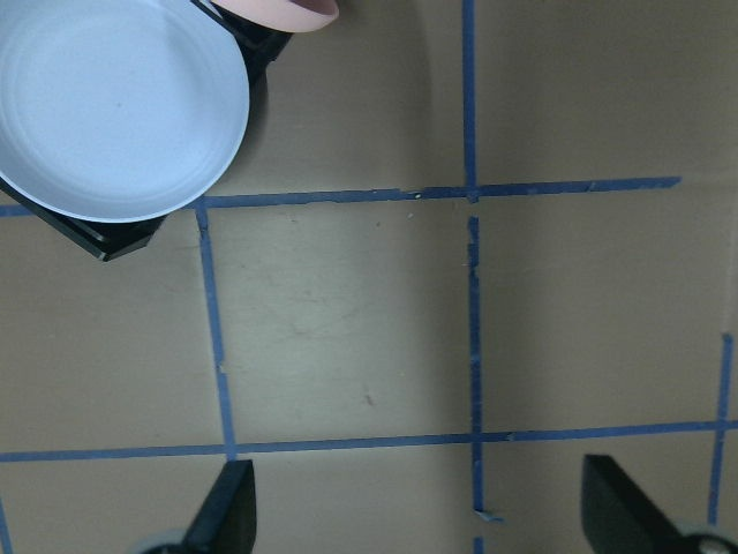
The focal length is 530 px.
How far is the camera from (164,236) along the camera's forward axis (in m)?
0.477

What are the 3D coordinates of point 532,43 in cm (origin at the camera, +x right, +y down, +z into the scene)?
(13.3, -19.6, 44.4)

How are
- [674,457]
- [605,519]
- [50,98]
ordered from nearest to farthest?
1. [605,519]
2. [50,98]
3. [674,457]

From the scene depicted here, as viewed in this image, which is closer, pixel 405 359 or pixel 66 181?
pixel 66 181

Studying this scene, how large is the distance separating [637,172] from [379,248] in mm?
234

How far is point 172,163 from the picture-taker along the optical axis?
0.437 meters

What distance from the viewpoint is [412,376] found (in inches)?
20.02

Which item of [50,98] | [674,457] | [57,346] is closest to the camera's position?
[50,98]

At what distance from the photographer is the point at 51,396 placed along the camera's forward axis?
508mm

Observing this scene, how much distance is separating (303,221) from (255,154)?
0.231 feet

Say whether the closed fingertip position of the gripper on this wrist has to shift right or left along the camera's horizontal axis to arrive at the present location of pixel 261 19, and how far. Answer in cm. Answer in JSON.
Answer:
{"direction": "left", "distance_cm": 7.4}

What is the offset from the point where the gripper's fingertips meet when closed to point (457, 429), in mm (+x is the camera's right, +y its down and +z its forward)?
(70, 89, 361)

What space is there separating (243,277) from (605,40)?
37.0 cm

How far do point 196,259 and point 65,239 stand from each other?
0.117 meters

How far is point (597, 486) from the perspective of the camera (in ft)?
0.445

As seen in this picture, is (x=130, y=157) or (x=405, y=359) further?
(x=405, y=359)

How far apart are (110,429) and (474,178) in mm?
418

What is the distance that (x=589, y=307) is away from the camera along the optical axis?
0.495m

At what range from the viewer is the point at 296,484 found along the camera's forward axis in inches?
20.93

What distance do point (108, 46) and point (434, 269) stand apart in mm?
323

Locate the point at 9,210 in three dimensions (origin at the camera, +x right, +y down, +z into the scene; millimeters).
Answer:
(-319, -60, 469)

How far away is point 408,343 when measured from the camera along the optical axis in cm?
50.1

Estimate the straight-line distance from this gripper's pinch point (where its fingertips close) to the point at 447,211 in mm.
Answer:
340

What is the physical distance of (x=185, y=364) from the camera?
1.649ft

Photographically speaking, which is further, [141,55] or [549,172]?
[549,172]

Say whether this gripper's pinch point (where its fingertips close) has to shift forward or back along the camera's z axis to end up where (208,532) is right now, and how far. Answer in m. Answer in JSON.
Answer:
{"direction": "back", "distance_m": 0.048}

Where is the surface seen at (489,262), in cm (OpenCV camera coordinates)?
(10.6, -1.5, 48.5)
